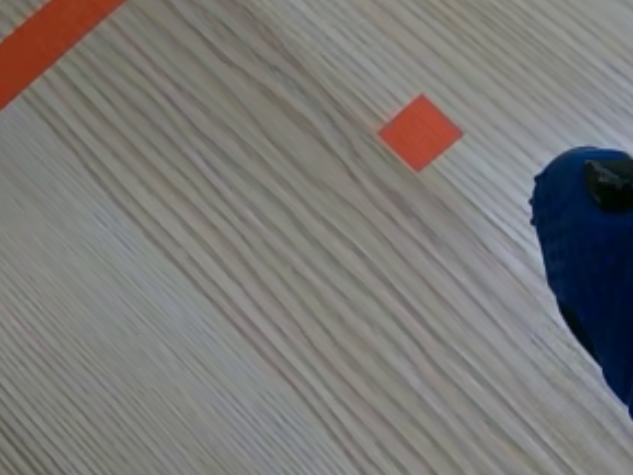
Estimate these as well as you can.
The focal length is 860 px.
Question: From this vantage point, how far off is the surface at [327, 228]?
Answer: About 27.0 cm.

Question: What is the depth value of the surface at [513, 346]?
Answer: About 26.1 cm.

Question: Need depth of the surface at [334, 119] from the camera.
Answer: About 27.8 cm.

